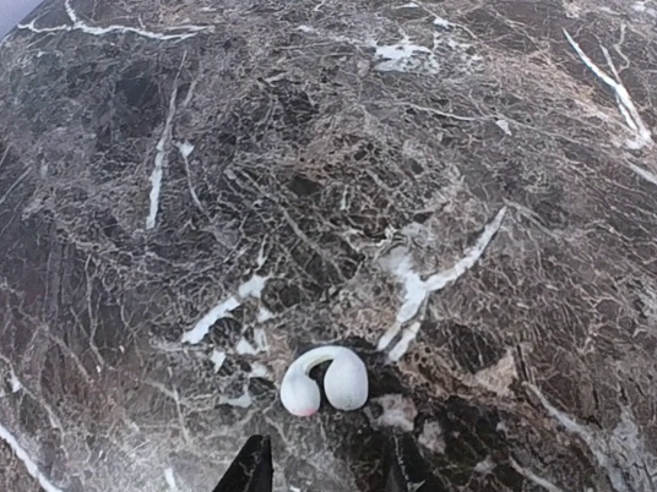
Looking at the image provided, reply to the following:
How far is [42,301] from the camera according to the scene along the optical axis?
6.52 inches

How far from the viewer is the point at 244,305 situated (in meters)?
0.15

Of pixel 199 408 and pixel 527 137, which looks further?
pixel 527 137

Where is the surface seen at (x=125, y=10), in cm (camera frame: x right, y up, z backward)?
(-15.5, 18.0, -26.0)

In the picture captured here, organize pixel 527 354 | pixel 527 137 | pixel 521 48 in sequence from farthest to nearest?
1. pixel 521 48
2. pixel 527 137
3. pixel 527 354

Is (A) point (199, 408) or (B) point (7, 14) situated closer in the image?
(A) point (199, 408)

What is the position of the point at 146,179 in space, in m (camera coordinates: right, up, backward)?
(-0.085, 0.031, -0.182)

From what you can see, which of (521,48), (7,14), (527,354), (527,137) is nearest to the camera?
(527,354)

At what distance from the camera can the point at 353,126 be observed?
17.4 cm

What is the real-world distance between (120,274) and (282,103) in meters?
0.11

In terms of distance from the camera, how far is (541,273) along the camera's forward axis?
0.444 feet

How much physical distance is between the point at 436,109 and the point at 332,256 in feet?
0.26

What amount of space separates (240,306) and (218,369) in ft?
0.08

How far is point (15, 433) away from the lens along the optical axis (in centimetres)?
14.1

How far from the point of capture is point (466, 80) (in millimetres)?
175

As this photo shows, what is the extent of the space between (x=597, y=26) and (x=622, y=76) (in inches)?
1.64

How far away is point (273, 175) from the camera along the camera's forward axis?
6.70 inches

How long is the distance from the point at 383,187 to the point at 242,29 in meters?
0.14

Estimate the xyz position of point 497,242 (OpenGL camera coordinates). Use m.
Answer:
(0.061, 0.001, -0.143)

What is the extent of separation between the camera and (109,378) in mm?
146

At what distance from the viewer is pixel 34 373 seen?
15.1cm

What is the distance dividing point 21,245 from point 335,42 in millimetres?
198
